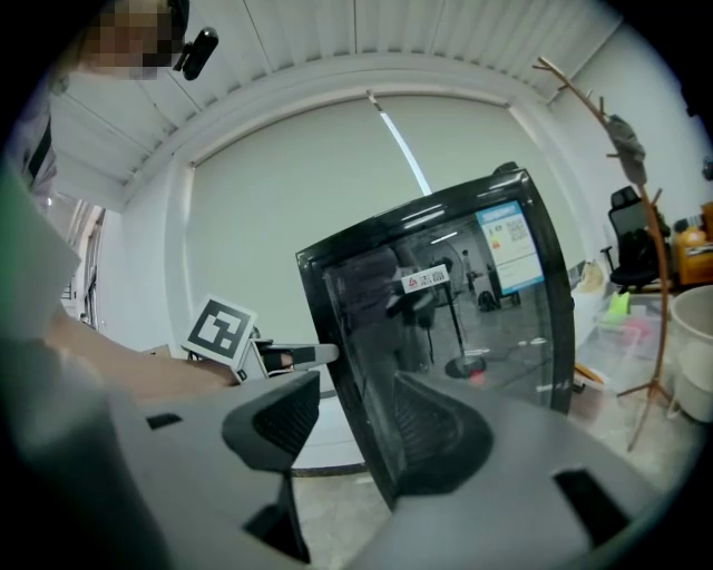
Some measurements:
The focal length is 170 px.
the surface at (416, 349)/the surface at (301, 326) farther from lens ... the surface at (301, 326)
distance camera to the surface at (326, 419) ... 30 inches
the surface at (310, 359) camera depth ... 8 inches
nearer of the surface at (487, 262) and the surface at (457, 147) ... the surface at (487, 262)
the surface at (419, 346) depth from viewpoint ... 8 inches
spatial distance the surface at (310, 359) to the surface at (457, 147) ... 63 inches
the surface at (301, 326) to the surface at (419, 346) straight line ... 32 inches
